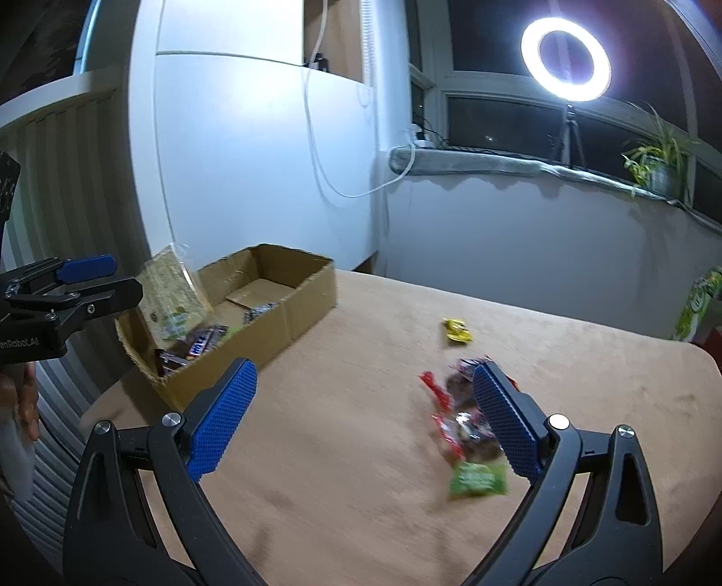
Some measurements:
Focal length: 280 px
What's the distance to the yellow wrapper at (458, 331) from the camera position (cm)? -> 29.9 cm
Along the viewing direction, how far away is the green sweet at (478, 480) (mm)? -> 144 mm
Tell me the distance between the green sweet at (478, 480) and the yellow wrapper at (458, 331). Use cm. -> 17.8 cm
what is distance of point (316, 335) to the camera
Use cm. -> 32.2 cm
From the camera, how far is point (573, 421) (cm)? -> 17.8 cm
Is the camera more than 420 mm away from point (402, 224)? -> yes
